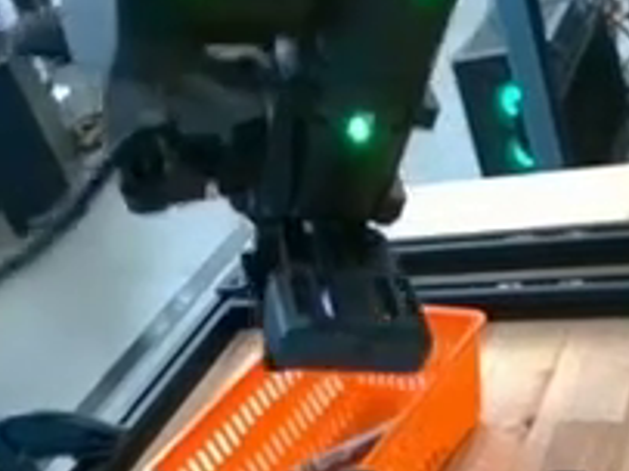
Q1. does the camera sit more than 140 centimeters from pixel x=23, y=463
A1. No

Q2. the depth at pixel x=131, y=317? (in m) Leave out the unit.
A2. 2.874

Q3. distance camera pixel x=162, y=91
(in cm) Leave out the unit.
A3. 32.3

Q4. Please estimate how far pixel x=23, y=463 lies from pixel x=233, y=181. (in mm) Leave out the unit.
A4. 311

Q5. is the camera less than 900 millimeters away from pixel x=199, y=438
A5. Yes

